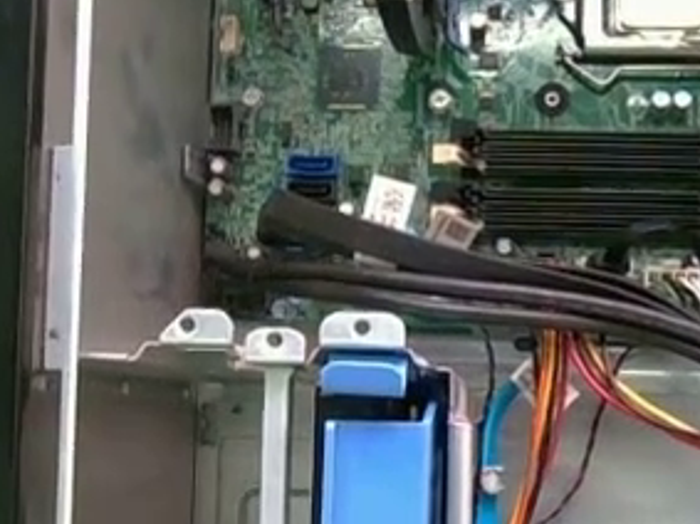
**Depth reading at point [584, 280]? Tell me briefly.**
It's roughly 270 millimetres from the lens.

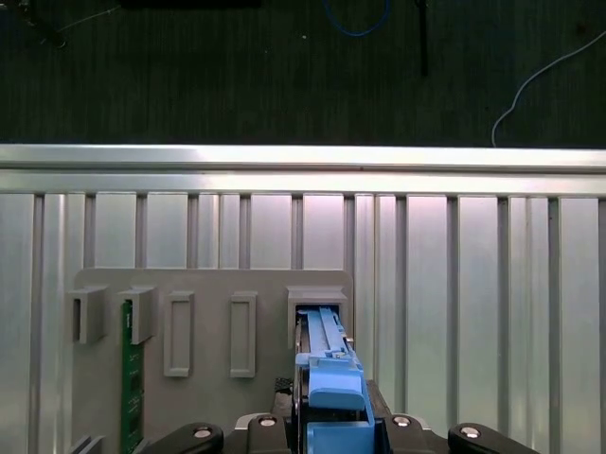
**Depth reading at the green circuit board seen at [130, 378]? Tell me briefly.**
It's roughly 256 millimetres from the lens.

